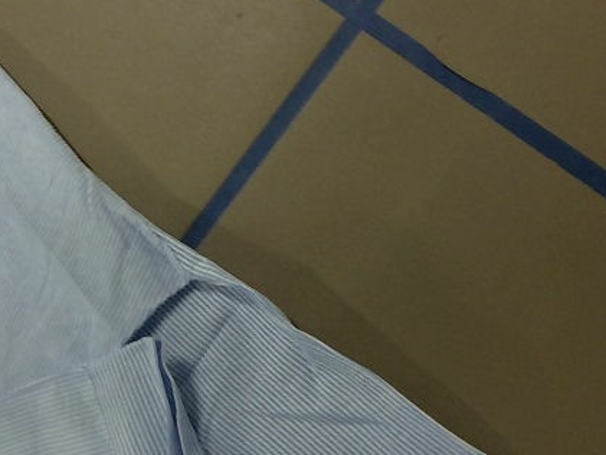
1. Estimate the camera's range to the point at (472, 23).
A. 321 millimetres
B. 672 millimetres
A.
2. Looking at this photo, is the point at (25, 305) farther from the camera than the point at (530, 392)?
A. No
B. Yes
B.
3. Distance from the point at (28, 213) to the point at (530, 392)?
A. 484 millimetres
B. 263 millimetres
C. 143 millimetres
B.
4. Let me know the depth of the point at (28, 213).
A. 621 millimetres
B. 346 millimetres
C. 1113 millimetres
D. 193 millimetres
B.
